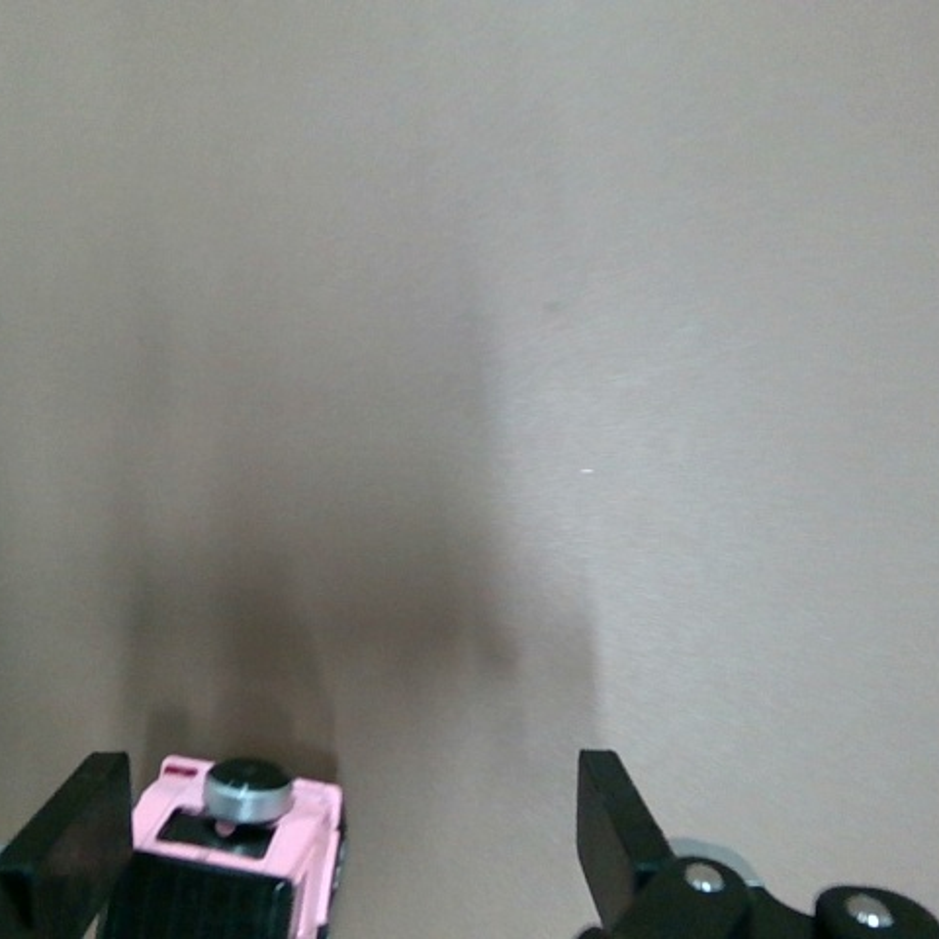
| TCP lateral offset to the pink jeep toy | Left 2.5 cm. |
